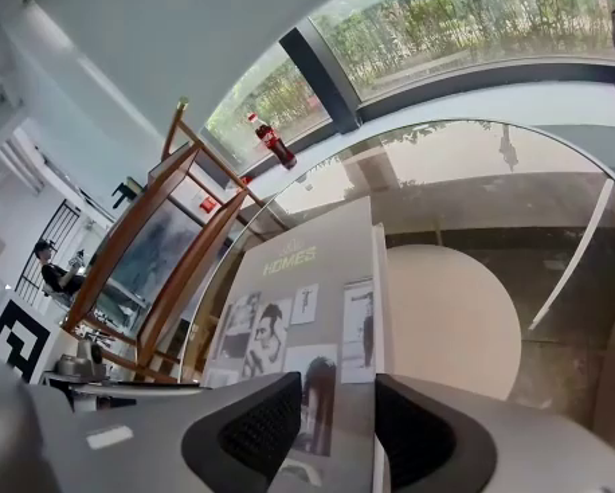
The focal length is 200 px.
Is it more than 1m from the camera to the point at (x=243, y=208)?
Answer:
no
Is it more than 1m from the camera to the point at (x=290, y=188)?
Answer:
no
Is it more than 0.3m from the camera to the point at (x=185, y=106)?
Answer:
yes
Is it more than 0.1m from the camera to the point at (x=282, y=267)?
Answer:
yes
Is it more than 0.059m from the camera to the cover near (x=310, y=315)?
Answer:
yes
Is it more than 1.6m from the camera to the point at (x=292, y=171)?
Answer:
no
